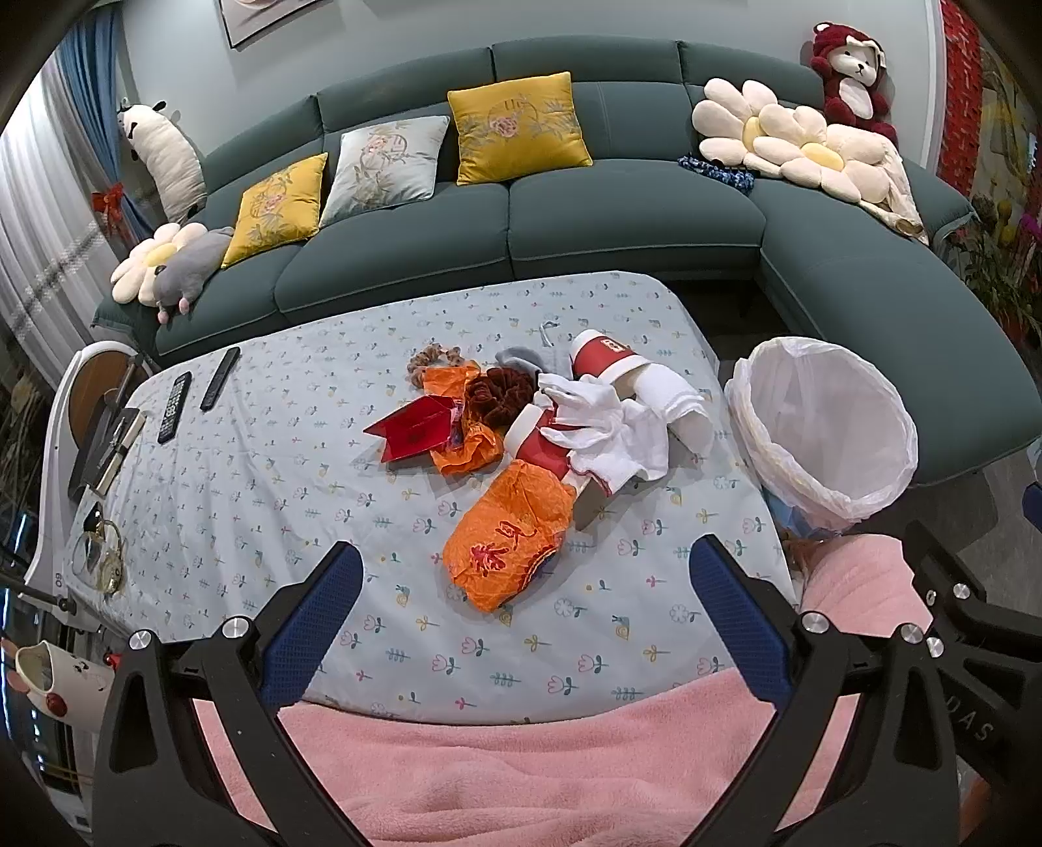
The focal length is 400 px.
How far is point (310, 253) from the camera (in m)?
1.023
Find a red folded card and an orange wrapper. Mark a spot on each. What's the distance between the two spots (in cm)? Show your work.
Red folded card: at (417, 430), depth ≈ 43.5 cm
Orange wrapper: at (508, 551), depth ≈ 32.3 cm
Gap in the image plane ≈ 14.4 cm
Depth gap = 43.5 − 32.3 = 11.2 cm
Total distance = √(gap in the image plane² + depth gap²) = √(14.4² + 11.2²) = 18.2 cm
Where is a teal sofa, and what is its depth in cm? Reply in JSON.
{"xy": [587, 215], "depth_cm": 89.7}
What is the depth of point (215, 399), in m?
0.572
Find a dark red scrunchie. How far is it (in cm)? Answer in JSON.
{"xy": [499, 391], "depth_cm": 44.7}
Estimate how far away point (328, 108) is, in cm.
108.5
